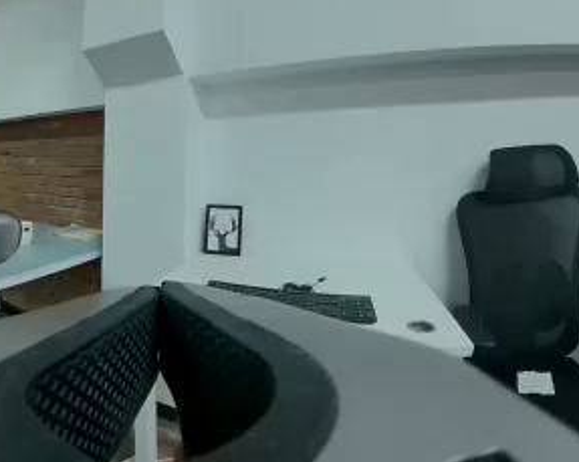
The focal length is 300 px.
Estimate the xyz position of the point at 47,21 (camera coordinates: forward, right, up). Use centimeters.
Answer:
(103.5, -128.6, 112.5)

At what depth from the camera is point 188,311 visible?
9.6 cm

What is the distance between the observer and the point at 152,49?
2.893 feet

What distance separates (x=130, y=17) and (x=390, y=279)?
1.283m

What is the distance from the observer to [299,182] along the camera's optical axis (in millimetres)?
1212

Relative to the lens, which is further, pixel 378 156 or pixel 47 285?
pixel 47 285

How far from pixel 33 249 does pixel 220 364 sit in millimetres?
1374

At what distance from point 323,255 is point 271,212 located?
25.6cm

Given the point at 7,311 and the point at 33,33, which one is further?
the point at 7,311

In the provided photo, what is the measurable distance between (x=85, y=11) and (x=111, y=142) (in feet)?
1.943

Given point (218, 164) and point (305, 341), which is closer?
point (305, 341)

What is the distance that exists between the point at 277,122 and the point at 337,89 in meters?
0.266

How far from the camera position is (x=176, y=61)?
938mm

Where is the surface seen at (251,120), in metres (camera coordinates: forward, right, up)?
(1.178, -0.137, 0.438)

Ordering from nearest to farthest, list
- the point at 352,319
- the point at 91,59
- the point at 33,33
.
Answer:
the point at 352,319 < the point at 91,59 < the point at 33,33

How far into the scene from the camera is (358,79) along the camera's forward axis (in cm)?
111.6

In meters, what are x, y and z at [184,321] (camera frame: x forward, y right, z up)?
(0.099, -0.032, -0.031)

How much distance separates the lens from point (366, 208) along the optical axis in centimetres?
120.8

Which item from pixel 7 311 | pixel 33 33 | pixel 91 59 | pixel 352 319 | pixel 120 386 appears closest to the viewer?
pixel 120 386

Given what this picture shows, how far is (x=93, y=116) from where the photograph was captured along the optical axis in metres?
1.257

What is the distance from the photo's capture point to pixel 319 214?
4.029ft

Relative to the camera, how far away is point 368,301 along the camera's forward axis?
0.857 meters

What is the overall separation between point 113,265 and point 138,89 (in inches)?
29.90
